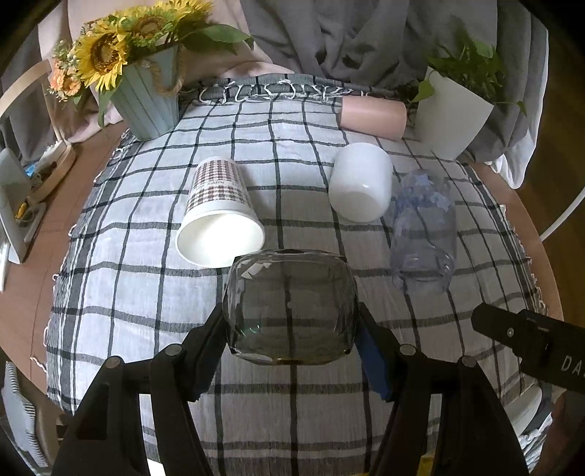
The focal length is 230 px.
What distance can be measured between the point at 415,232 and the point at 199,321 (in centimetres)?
20.0

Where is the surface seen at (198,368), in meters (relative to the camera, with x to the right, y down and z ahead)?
(-0.031, 0.041, 0.065)

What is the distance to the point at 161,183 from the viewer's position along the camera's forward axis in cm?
25.9

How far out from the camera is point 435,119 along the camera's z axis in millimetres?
288

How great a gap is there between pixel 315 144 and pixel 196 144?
185mm

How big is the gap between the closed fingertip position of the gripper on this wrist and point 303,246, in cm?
9.6

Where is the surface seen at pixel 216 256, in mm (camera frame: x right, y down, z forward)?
(-64, 6, 190)

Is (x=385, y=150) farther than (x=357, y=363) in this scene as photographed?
Yes

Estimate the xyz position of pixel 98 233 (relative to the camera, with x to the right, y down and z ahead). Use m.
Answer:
(-0.253, -0.020, 0.215)

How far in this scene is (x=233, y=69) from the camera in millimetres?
374

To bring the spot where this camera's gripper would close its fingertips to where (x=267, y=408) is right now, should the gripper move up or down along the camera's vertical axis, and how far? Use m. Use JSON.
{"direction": "down", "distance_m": 0.091}

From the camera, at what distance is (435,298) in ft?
0.638

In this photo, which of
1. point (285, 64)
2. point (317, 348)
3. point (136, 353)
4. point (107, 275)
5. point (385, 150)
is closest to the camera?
point (317, 348)

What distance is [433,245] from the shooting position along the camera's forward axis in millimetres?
153

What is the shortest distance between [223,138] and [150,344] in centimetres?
29.9

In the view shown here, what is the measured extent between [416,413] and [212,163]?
0.741ft

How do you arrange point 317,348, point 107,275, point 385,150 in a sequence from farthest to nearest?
point 385,150, point 107,275, point 317,348

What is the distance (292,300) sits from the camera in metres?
0.095

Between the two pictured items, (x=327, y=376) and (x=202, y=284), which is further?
(x=202, y=284)

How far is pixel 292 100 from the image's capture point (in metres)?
0.379

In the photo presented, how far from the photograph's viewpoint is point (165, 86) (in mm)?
250

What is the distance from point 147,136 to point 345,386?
46.8 centimetres

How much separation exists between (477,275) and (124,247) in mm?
428

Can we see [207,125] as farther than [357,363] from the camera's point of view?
Yes

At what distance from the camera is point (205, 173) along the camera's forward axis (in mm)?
186

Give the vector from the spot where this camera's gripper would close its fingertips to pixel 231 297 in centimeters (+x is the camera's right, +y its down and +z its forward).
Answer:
(-2.6, -1.3, -3.1)

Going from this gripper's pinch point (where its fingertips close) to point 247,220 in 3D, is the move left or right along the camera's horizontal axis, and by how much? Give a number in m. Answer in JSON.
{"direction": "left", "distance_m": 0.032}
